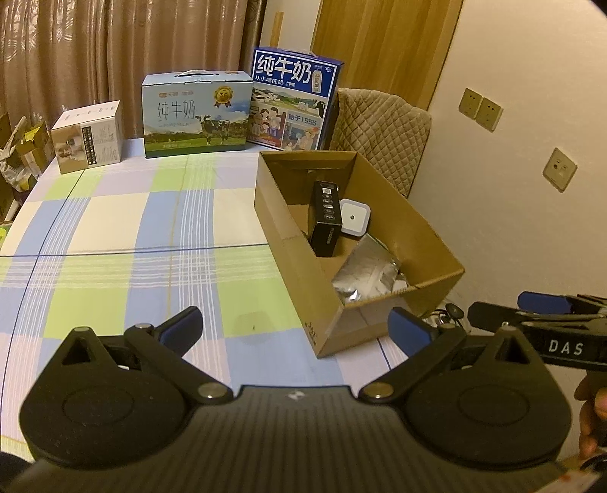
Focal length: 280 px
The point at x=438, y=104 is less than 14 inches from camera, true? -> No.
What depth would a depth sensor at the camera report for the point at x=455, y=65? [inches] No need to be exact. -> 29
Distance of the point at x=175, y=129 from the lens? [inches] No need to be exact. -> 24
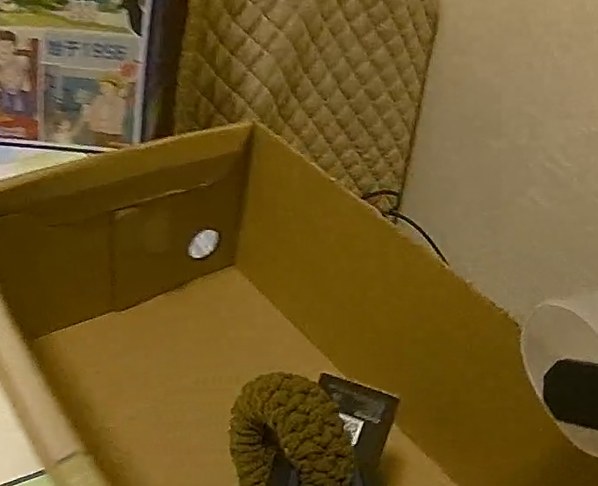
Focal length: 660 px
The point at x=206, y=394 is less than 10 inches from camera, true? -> No.
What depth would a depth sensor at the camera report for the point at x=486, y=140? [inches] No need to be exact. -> 35
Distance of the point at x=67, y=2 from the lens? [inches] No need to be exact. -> 21
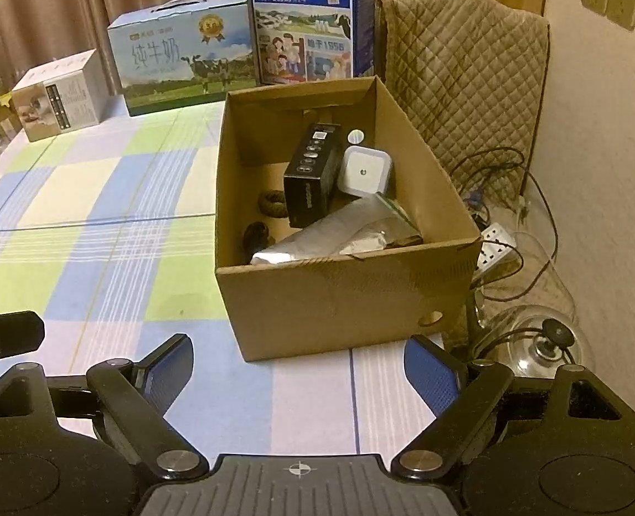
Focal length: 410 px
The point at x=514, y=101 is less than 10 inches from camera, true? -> No.
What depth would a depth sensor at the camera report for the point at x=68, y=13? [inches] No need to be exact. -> 50
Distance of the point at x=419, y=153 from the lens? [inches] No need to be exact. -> 17
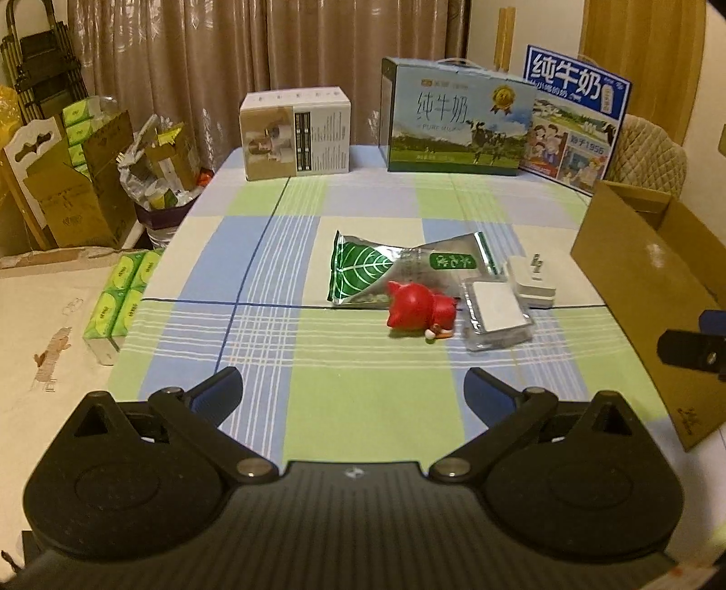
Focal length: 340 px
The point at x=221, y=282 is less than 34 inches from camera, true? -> Yes.
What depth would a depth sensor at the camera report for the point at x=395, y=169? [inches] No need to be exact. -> 23
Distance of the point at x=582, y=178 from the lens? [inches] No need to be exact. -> 22
